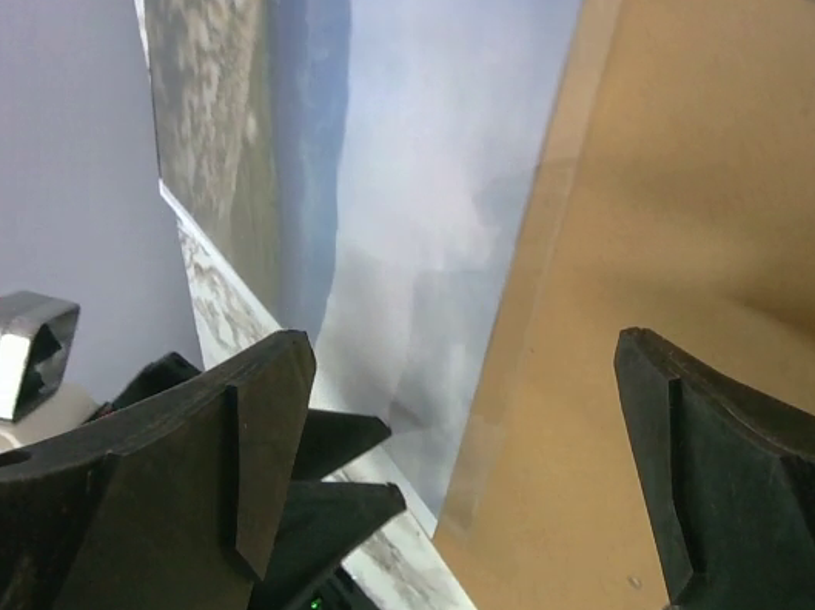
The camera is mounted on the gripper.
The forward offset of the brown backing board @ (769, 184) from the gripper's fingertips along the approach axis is 2.9 centimetres.
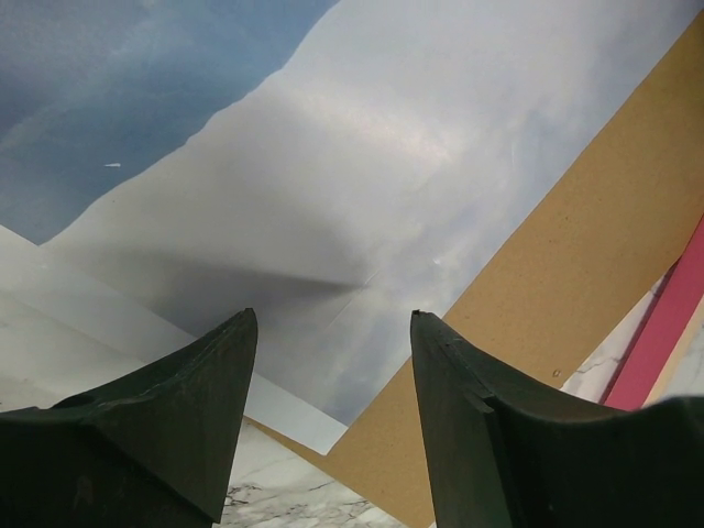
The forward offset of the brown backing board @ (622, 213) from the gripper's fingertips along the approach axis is 8.1 centimetres.
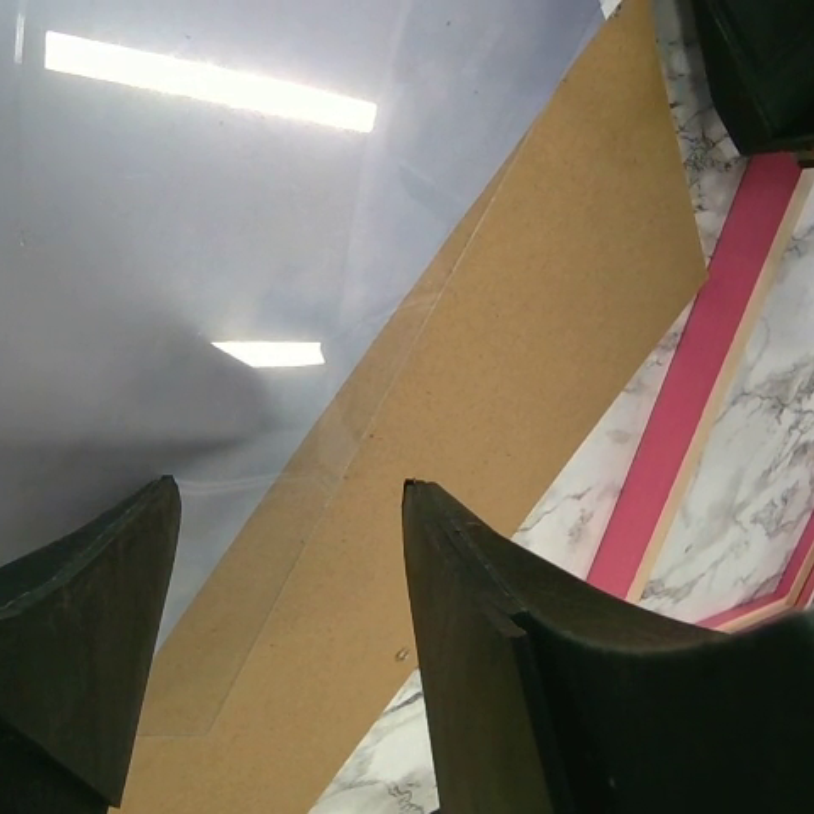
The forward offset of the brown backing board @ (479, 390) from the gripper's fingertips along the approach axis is 5.6 centimetres.
